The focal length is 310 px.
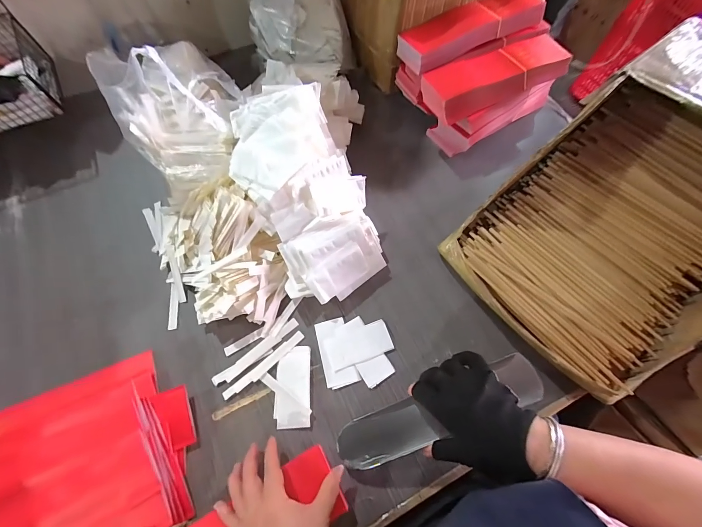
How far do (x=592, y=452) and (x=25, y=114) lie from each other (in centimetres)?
93.5

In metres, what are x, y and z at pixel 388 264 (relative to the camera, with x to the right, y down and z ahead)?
(0.063, 0.001, 0.520)

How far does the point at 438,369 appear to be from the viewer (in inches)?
14.17

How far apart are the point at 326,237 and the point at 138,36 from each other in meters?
0.570

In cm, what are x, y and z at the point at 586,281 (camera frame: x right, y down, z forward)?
(34.0, 2.6, 45.1)

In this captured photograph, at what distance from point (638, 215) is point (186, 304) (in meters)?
0.697

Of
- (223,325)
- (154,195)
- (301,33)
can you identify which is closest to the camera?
(223,325)

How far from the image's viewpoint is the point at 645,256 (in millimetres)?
460

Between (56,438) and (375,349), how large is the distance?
40.1cm

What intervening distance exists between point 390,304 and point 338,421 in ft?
0.592

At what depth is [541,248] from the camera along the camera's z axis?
47.2 cm

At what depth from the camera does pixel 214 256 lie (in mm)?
457

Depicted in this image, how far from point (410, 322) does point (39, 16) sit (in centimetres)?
86.8

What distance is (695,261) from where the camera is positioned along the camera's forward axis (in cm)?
44.5

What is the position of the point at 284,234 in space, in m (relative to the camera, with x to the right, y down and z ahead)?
(-0.097, -0.042, 0.454)

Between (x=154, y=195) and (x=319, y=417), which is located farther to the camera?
(x=154, y=195)

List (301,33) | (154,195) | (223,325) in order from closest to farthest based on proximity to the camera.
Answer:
(223,325) → (154,195) → (301,33)

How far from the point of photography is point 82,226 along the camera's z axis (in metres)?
0.534

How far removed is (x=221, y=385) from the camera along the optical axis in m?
0.436

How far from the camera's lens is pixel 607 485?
0.896ft

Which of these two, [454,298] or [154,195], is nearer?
[454,298]

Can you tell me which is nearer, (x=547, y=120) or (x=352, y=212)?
(x=352, y=212)

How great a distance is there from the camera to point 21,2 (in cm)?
54.5
